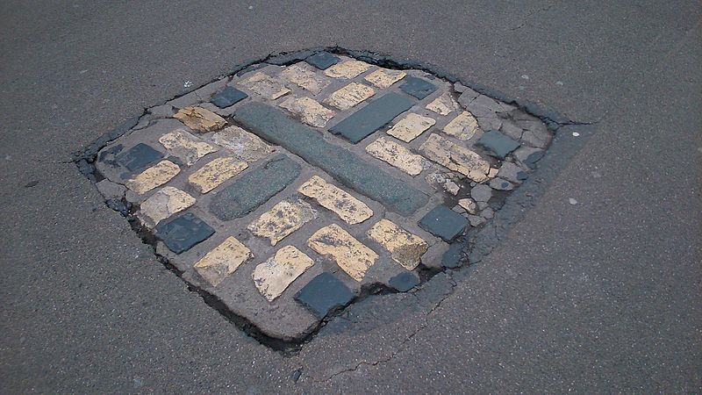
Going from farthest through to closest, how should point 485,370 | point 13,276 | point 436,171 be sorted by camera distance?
point 436,171 > point 13,276 > point 485,370

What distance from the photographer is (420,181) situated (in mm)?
3520

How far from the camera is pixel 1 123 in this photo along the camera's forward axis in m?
4.06

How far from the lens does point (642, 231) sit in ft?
10.2

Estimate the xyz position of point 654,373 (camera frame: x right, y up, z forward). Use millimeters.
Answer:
(1398, -811, 2477)

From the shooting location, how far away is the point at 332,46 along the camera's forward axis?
478cm

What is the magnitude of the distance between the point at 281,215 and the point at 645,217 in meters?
2.18

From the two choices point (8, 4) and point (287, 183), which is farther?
point (8, 4)

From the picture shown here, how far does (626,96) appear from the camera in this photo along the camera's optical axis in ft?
13.4

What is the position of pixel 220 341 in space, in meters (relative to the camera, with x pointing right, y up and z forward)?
(-0.65, -0.71, 2.66)

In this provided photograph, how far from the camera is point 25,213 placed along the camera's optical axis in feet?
11.0

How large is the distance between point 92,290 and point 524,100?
3226 mm

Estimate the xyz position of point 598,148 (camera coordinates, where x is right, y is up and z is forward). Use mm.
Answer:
(1689, 332, 3658)

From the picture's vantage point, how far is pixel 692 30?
4.77 meters

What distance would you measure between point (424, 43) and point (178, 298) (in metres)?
3.13

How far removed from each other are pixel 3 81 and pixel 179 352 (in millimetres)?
3267

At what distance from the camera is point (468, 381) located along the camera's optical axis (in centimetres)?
248

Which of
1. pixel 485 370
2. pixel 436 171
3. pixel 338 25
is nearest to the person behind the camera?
pixel 485 370

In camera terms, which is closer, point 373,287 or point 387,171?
point 373,287

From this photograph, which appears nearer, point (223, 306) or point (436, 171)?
point (223, 306)

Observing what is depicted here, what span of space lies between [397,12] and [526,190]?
2.60 m

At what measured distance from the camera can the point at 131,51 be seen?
482cm

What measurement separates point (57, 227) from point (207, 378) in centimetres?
148
